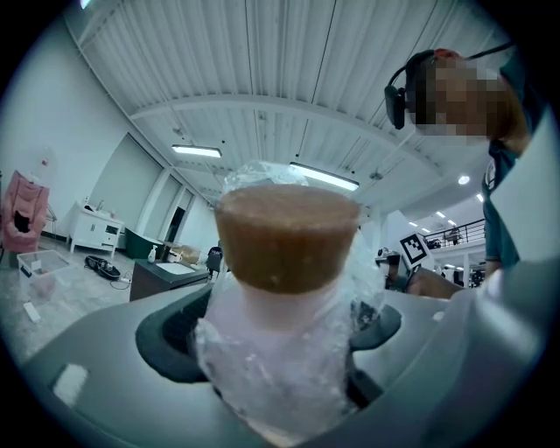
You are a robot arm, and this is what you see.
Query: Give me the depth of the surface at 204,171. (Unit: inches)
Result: 127.5
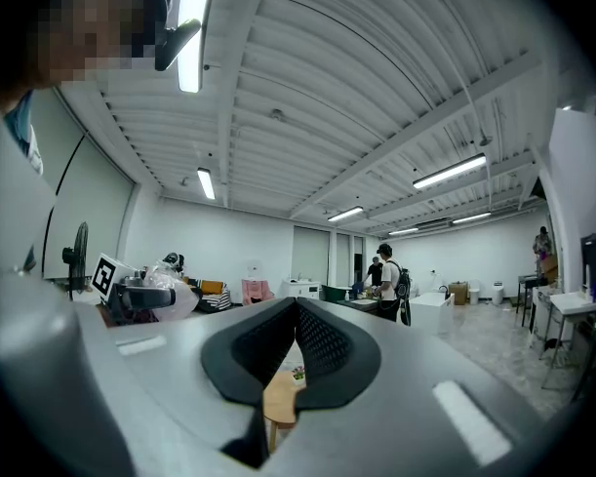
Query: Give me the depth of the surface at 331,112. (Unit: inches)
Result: 50.8
